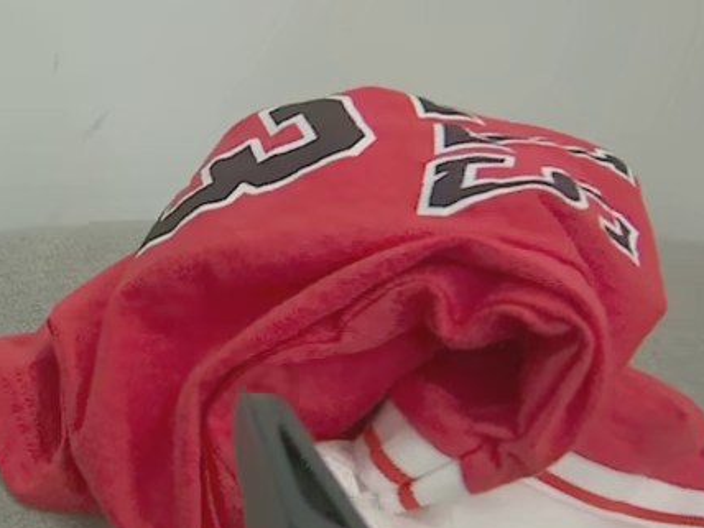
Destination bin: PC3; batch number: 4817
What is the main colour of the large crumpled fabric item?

The fabric item is mainly red.

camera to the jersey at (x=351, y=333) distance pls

Relative to the camera, the jersey at (x=351, y=333) sits at a depth of 0.181 m.

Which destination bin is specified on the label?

The specified destination bin is PC3.

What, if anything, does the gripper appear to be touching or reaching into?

The gripper appears to be reaching into the folds of the crumpled garment.

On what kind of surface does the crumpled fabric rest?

A grey, textured surface

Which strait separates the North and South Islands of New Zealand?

Cook Strait

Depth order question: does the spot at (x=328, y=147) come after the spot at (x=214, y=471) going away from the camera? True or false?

True.

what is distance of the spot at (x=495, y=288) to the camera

By my estimate, the spot at (x=495, y=288) is 0.180 m from the camera.

